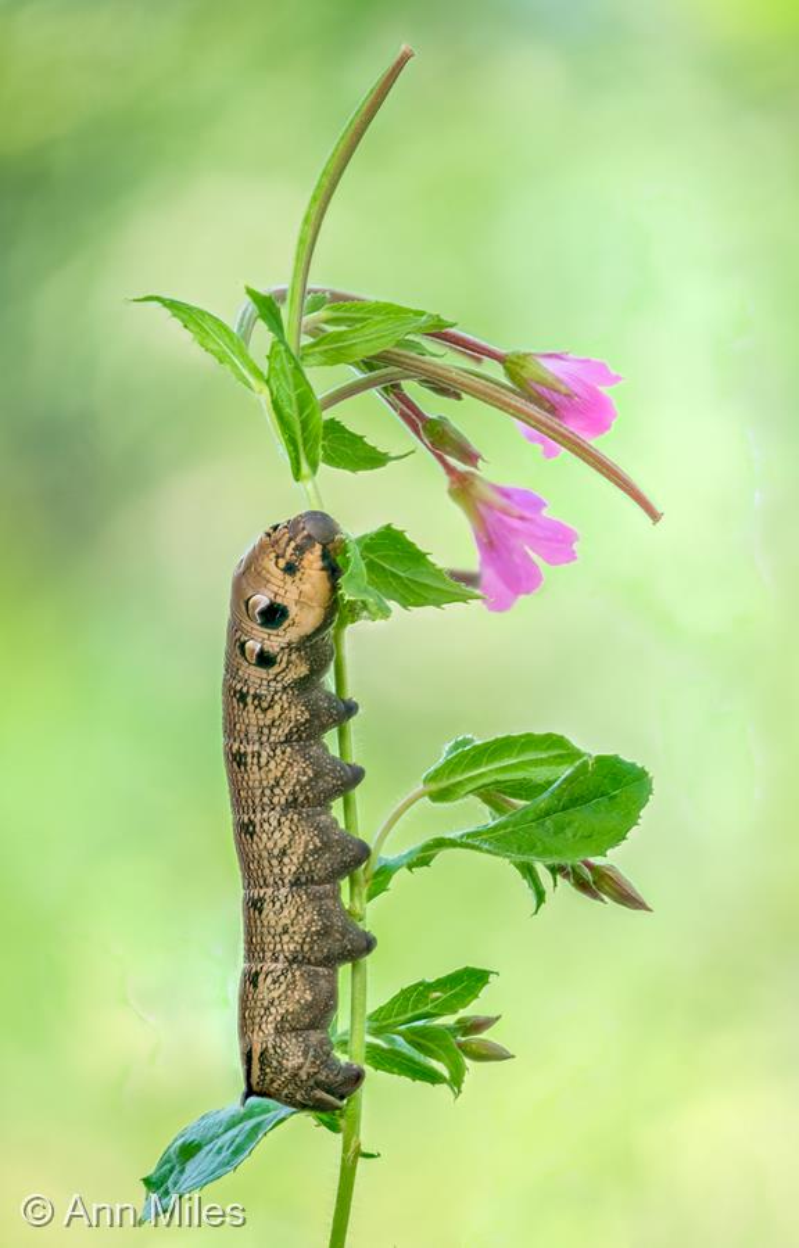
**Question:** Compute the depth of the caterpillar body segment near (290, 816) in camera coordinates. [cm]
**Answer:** around 27 cm

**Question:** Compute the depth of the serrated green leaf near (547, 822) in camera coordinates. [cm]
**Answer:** around 26 cm

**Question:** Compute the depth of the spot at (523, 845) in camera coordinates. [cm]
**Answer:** around 26 cm

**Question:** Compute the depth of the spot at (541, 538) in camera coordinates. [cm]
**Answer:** around 29 cm

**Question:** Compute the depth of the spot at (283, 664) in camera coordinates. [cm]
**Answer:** around 27 cm

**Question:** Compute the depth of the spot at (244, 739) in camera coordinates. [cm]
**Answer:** around 28 cm

